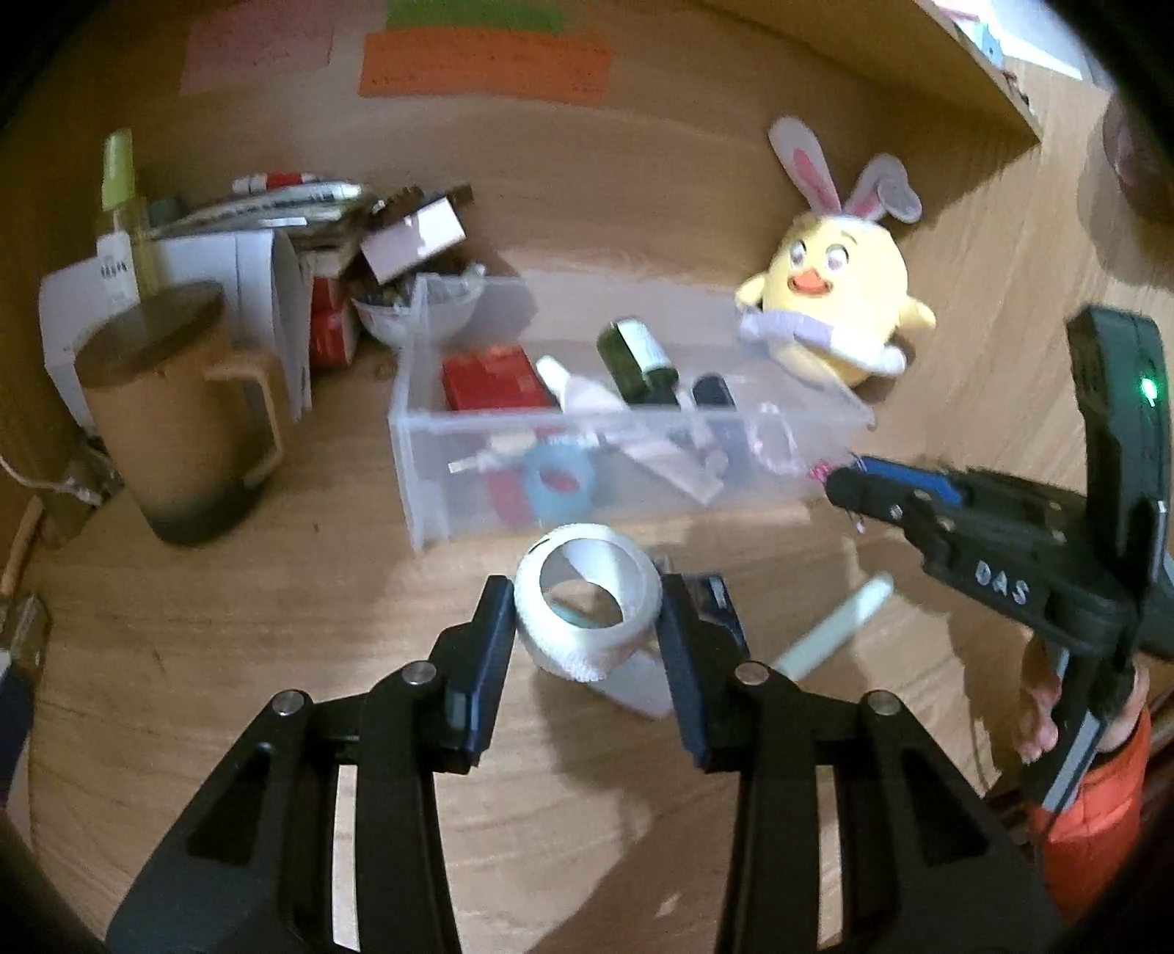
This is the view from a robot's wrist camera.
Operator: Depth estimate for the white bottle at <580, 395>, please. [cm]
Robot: About 29.2 cm
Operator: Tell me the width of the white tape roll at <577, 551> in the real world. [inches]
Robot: About 1.6 in
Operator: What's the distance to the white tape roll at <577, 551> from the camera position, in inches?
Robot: About 4.8 in
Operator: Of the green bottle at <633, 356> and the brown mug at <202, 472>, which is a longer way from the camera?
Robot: The green bottle
